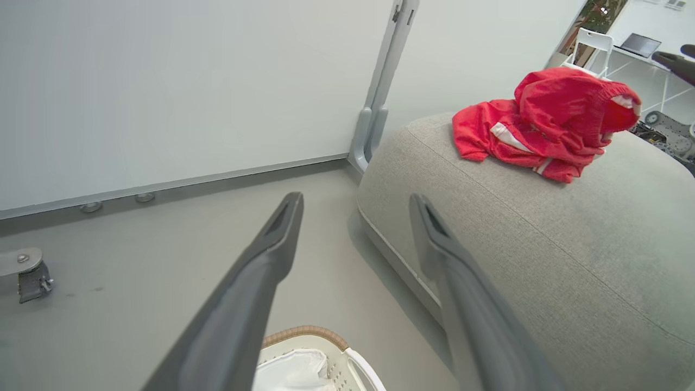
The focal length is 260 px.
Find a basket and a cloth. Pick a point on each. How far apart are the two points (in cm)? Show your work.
Basket: at (351, 371), depth ≈ 33.7 cm
Cloth: at (546, 129), depth ≈ 37.5 cm
Offset across the image ≈ 42.9 cm
Depth offset = 37.5 − 33.7 = 3.8 cm
Straight-line distance = √(offset across the image² + depth offset²) = √(42.9² + 3.8²) = 43.1 cm
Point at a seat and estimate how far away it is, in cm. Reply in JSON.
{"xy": [580, 247], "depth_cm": 33.0}
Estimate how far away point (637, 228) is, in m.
0.36
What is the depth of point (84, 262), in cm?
47.1
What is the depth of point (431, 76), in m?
0.84
